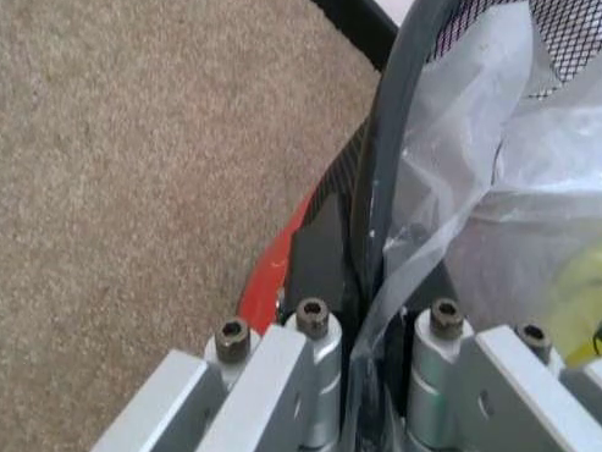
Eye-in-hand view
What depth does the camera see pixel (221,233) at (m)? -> Approximately 0.352 metres.
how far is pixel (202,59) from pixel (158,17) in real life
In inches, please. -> They're about 1.8 inches apart.
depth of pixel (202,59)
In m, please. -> Maybe 0.369 metres.
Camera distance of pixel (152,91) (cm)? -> Somewhere near 34.6 centimetres.
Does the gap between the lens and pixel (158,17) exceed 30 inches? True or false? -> false
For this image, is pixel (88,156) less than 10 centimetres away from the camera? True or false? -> false
